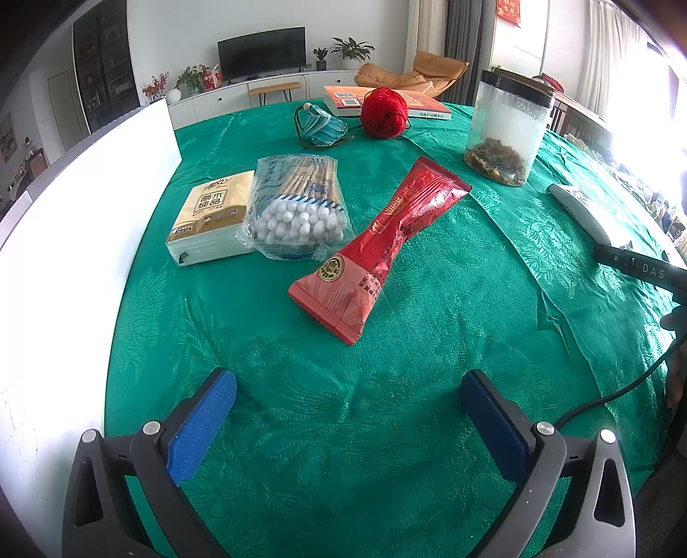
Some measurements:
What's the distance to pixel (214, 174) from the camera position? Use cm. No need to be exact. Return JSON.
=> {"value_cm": 24}
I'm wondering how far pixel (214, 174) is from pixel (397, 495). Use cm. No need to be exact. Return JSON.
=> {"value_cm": 31}
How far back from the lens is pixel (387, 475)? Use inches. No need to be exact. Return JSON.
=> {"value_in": 4}
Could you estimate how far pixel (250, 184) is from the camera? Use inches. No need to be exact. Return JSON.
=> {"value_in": 7}
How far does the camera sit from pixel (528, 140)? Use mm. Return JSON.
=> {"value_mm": 192}
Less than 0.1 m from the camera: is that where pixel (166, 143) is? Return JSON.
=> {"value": false}
